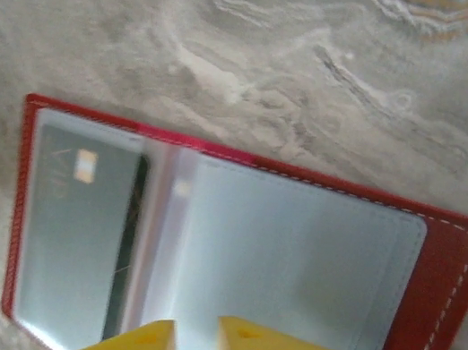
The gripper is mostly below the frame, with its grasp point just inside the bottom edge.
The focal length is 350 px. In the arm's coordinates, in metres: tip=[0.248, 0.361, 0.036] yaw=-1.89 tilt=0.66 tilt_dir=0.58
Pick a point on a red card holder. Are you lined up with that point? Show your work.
Red card holder: pixel (439, 292)
Going straight down, the gripper lands at: (228, 312)
Error right in the image ≈ 0.054 m
Error up in the image ≈ 0.014 m
Image right, in the arm's axes = (cos(yaw), sin(yaw)) = (cos(-1.89), sin(-1.89)) = (-0.314, -0.949)
Image up, in the arm's axes = (-sin(yaw), cos(yaw)) = (0.949, -0.314)
Move = error right × image right + error up × image up = 0.054 × (-0.314, -0.949) + 0.014 × (0.949, -0.314) = (-0.004, -0.056) m
Goal = tip + move = (0.248, 0.361) + (-0.004, -0.056) = (0.244, 0.305) m
Length of the move = √((-0.004)² + (-0.056)²) = 0.056 m
Lined up (within 0.02 m)? 0.056 ≥ 0.02, so no
